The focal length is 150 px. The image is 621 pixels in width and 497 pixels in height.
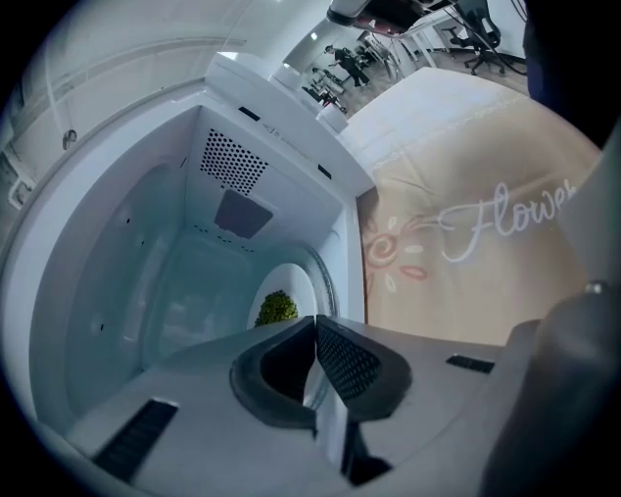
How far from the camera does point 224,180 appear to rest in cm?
14.7

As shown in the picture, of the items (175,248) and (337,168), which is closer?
(337,168)

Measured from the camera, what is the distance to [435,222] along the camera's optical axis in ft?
0.405

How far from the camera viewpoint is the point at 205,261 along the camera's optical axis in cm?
26.9

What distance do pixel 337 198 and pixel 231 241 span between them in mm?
226

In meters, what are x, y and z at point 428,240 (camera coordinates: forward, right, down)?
(0.124, 0.117, -0.007)

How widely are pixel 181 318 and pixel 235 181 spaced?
0.266 m

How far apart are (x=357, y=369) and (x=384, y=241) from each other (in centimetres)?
14.0

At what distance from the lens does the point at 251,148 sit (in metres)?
0.114

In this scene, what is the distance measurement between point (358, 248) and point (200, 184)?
20.6 cm

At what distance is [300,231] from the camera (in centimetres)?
21.3

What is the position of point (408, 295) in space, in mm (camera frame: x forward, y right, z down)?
(121, 93, 45)

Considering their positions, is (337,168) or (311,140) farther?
(337,168)

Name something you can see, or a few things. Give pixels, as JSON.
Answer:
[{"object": "white plate", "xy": [293, 280]}, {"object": "green food", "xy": [276, 307]}]

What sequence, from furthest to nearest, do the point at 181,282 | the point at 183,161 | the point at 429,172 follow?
the point at 181,282, the point at 429,172, the point at 183,161

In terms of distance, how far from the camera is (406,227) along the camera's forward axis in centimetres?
14.9

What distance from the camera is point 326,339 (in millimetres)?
96

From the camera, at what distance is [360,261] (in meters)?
0.153
